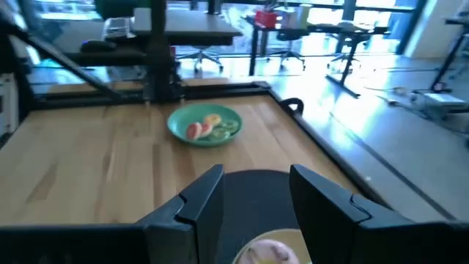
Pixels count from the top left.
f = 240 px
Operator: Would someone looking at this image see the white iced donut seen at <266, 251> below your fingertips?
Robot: yes
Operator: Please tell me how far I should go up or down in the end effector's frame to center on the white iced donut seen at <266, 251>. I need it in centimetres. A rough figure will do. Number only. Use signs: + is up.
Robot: -21
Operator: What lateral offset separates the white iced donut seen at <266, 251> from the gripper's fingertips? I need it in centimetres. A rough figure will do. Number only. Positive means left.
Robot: -3
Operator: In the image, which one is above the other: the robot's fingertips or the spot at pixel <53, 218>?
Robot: the robot's fingertips
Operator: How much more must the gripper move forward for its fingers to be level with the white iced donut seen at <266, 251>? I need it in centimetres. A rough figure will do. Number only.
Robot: 15
